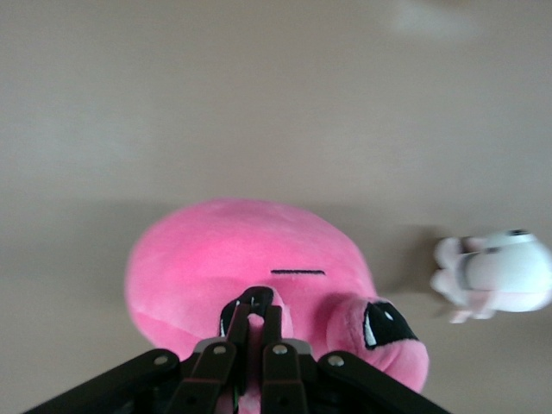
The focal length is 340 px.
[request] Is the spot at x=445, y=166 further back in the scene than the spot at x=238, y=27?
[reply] yes
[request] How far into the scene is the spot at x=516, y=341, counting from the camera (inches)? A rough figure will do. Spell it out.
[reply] twenty-five inches
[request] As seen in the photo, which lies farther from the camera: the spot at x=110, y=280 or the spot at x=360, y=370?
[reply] the spot at x=110, y=280
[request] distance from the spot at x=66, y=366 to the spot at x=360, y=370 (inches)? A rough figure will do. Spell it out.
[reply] twenty-two inches
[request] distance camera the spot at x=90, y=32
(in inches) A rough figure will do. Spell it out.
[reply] eighteen inches
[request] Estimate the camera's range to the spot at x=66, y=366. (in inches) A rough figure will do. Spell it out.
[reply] twenty inches
